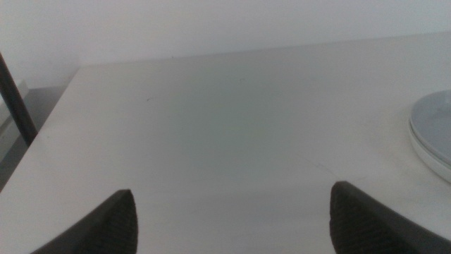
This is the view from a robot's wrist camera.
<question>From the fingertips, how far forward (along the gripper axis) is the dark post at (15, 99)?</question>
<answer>The dark post at (15, 99): 296 mm.</answer>
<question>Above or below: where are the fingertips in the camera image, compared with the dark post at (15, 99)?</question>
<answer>In the camera image, the fingertips are below the dark post at (15, 99).</answer>
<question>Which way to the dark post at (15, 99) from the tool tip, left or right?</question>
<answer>Confirmed: left.</answer>
